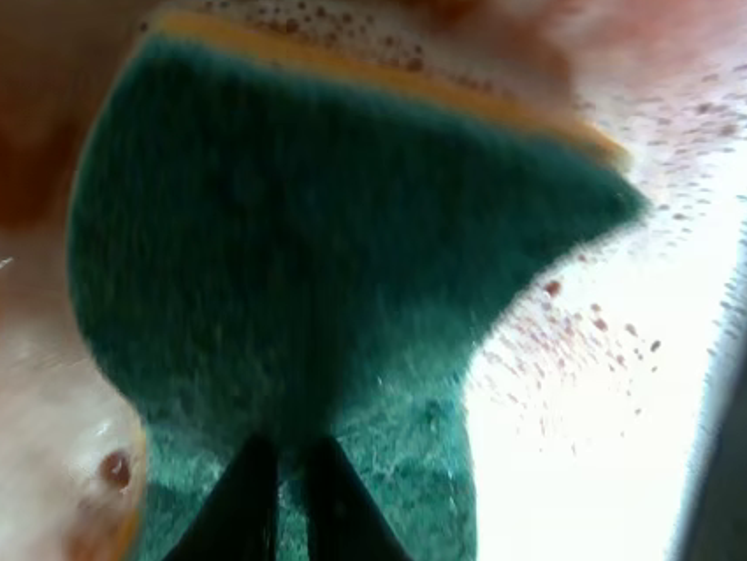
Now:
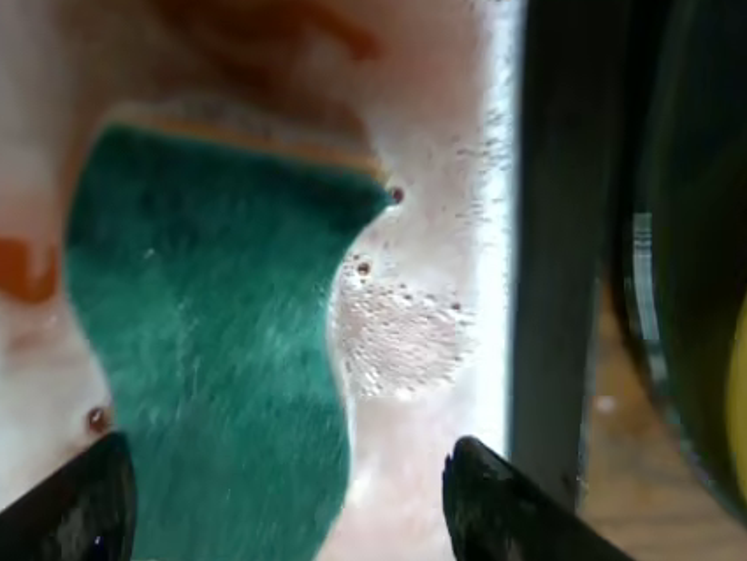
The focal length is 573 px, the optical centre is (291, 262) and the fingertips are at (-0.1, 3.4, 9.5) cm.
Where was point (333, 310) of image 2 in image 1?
[495, 344]
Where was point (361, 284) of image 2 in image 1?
[543, 308]
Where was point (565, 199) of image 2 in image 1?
out of view
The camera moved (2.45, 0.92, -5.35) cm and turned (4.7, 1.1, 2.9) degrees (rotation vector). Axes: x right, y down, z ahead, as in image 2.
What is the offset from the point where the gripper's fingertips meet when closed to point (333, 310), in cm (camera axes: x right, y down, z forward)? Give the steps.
Same point in image 1: (495, 344)
Lens distortion: small
With the camera's turn undone = (495, 344) rotated by (-4.7, -1.1, -2.9) degrees = (491, 382)
Shift in x = 491 - 333 = 158 px
Pixels from centre = 491 - 291 = 200 px
Depth = (focal length * move right - pixels from centre * move ahead) / shift = (573 * 2.45 - 200 * (-5.35)) / 158 = (1403.85 - (-1070)) / 158 = 2473.85 / 158 = 15.7 cm
Right of the camera = (x - centre x) * depth / focal length = (333 - 291) * 15.7 / 573 = 1.2 cm
Down from the camera = (y - centre y) * depth / focal length = (310 - 262) * 15.7 / 573 = 1.3 cm
Offset = (right, down, depth) - fingertips = (1.2, 1.3, 15.7) - (-0.1, 3.4, 9.5) = (1.3, -2.1, 6.2) cm
Between the fingers? no
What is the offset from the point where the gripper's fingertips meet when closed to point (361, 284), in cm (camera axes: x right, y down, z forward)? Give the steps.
Same point in image 1: (543, 308)
Lens distortion: small
With the camera's turn undone = (543, 308) rotated by (-4.7, -1.1, -2.9) degrees = (535, 343)
Shift in x = 535 - 361 = 174 px
Pixels from centre = 535 - 291 = 244 px
Depth = (focal length * move right - pixels from centre * move ahead) / shift = (573 * 2.45 - 244 * (-5.35)) / 174 = (1403.85 - (-1305.4)) / 174 = 2709.25 / 174 = 15.6 cm
Right of the camera = (x - centre x) * depth / focal length = (361 - 291) * 15.6 / 573 = 1.9 cm
Down from the camera = (y - centre y) * depth / focal length = (284 - 262) * 15.6 / 573 = 0.6 cm
Offset = (right, down, depth) - fingertips = (1.9, 0.6, 15.6) - (-0.1, 3.4, 9.5) = (2.0, -2.8, 6.1) cm
Between the fingers? no
